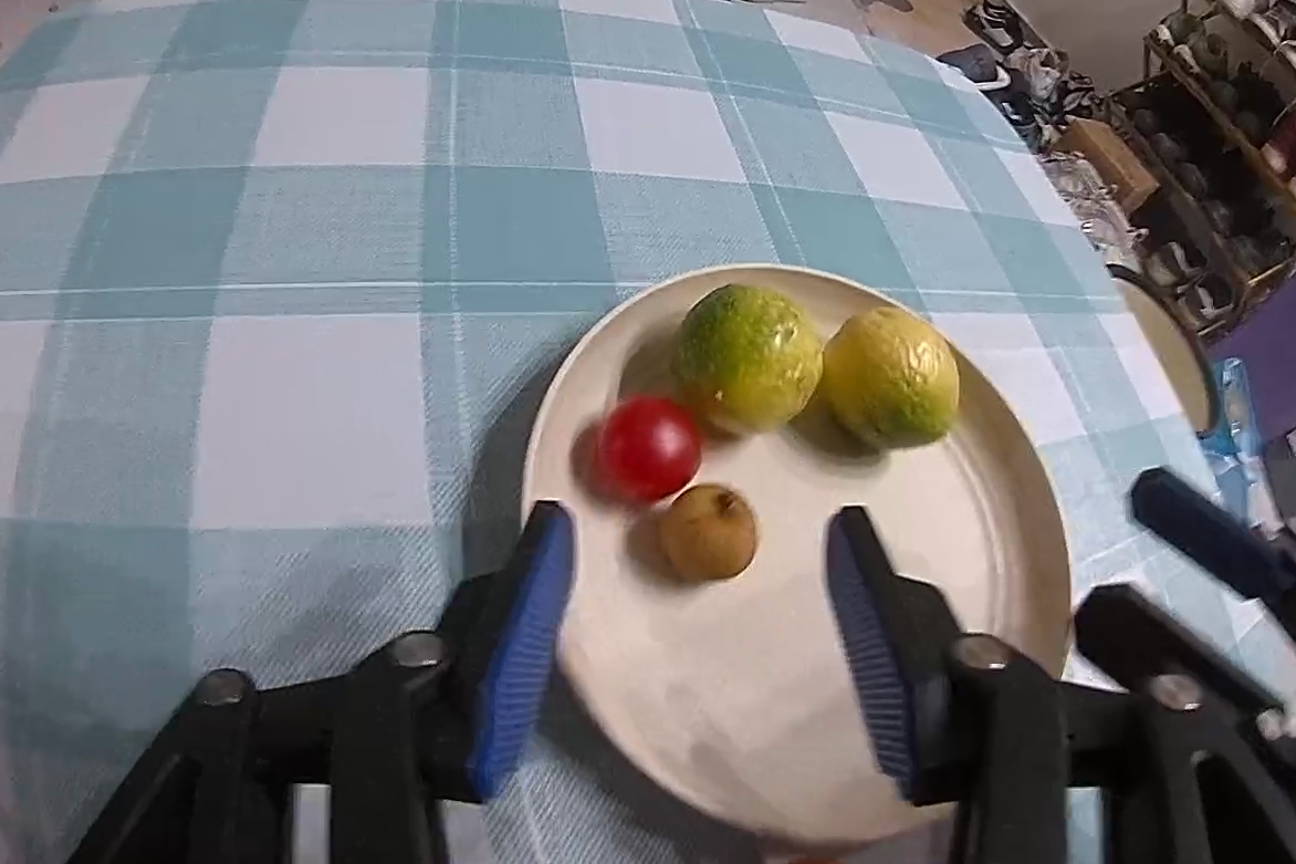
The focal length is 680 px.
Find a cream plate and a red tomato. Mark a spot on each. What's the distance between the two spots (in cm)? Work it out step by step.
Cream plate: pixel (720, 691), depth ≈ 20.4 cm
Red tomato: pixel (647, 451), depth ≈ 21.9 cm
Gap in the image plane ≈ 8.3 cm
Depth gap = 21.9 - 20.4 = 1.5 cm
Total distance = √(gap in the image plane² + depth gap²) = √(8.3² + 1.5²) = 8.4 cm
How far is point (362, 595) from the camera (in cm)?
18.9
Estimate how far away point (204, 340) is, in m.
0.21
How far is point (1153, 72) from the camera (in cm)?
172.6
